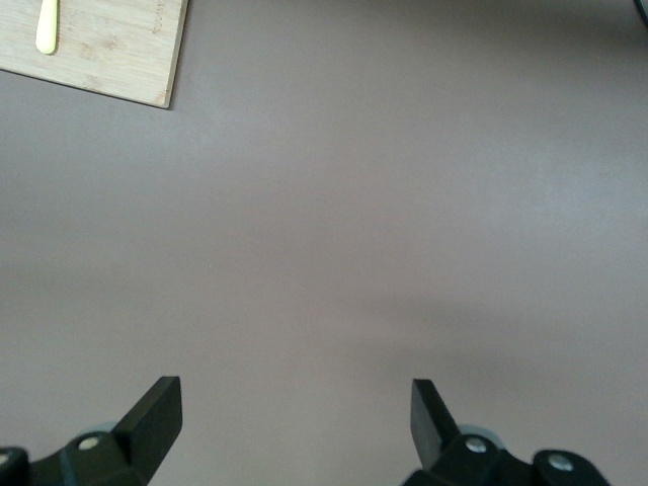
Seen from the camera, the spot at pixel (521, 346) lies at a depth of 23.5 in.
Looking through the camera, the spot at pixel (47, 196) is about 21.8 in away.
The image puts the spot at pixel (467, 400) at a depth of 23.9 in.
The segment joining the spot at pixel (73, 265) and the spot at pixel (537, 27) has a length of 29.1 in.
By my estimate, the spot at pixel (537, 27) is 21.1 in from the camera.
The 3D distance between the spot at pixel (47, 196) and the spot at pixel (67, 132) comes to 3.8 in.
